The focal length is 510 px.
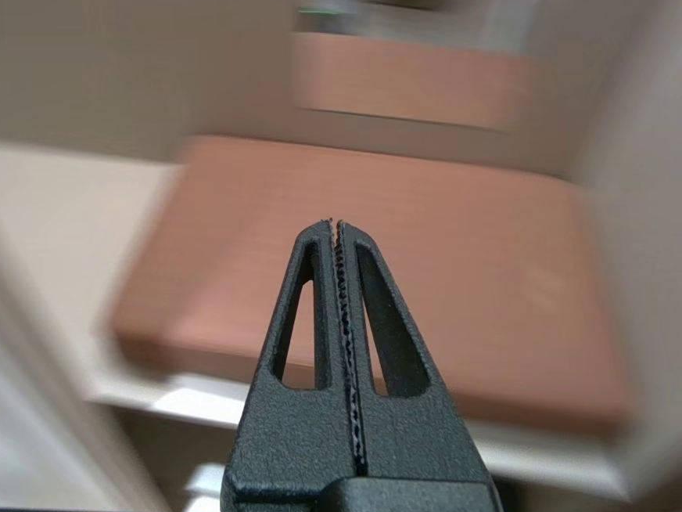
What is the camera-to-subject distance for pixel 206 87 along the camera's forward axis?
866 mm

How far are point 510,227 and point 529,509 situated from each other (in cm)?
48.8

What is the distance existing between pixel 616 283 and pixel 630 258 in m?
0.044

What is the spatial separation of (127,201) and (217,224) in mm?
264

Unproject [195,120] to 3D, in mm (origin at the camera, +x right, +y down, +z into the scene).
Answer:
(-272, -251, 920)

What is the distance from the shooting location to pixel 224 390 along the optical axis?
70.1 centimetres

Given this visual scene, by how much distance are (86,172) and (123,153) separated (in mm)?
83

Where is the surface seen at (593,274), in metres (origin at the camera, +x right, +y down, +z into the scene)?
(0.372, 0.028, 0.796)

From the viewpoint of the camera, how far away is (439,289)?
743mm

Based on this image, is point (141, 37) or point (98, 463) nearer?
point (98, 463)

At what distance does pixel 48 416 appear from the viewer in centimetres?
47.9

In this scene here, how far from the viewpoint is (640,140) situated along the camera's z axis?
2.458 ft

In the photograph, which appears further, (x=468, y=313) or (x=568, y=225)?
(x=568, y=225)

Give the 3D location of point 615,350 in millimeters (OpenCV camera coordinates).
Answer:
(362, 126, 710)

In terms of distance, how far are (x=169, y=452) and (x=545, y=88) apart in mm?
952

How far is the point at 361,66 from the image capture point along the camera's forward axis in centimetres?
83.2

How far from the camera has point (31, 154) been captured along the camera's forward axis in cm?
98.4

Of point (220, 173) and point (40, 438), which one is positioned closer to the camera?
point (40, 438)

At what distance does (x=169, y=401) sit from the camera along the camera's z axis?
2.256 feet

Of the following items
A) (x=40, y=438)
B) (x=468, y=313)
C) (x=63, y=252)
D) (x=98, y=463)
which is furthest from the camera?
(x=63, y=252)

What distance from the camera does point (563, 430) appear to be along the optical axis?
0.683 metres

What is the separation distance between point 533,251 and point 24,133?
999 millimetres

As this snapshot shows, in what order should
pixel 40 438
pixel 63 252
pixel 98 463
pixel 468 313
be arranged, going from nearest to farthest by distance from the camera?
1. pixel 40 438
2. pixel 98 463
3. pixel 468 313
4. pixel 63 252
